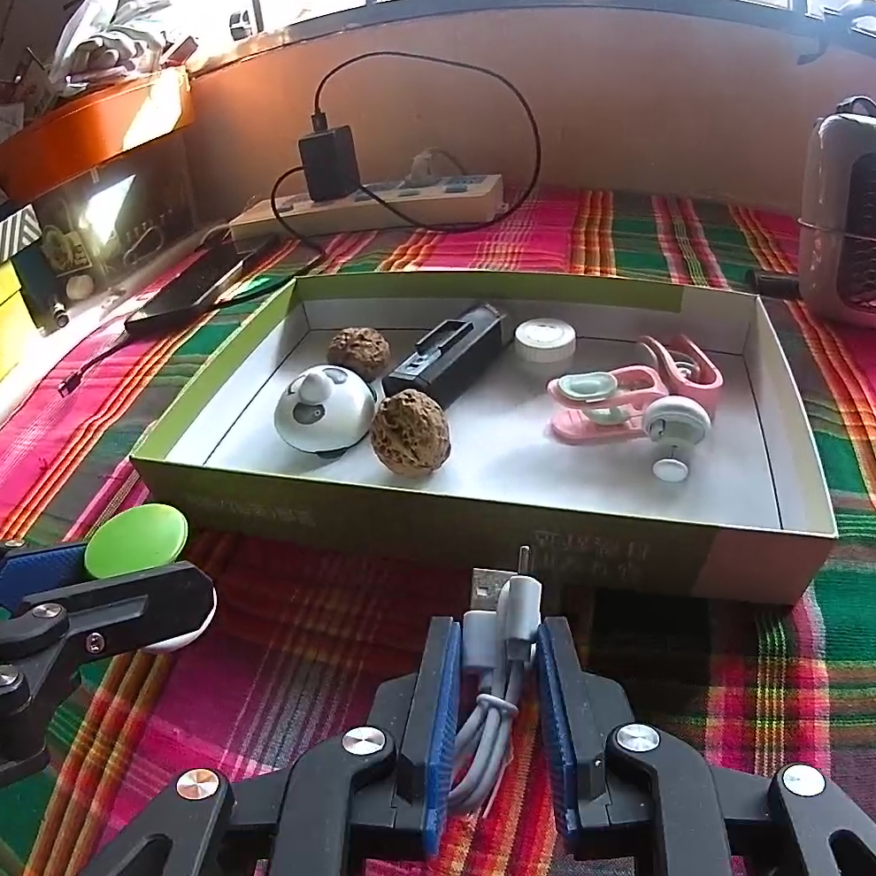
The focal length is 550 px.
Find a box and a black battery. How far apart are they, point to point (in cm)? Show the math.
Box: at (610, 545), depth: about 14.9 cm
Black battery: at (458, 349), depth: about 22.7 cm
Difference in the image plane: about 9.0 cm
Depth difference = 22.7 - 14.9 = 7.8 cm
Distance = sqrt(difference in the image plane^2 + depth difference^2) = sqrt(9.0^2 + 7.8^2) = 11.9 cm
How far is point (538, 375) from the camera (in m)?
0.243
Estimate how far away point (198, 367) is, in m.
0.285
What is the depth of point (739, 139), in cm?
39.6
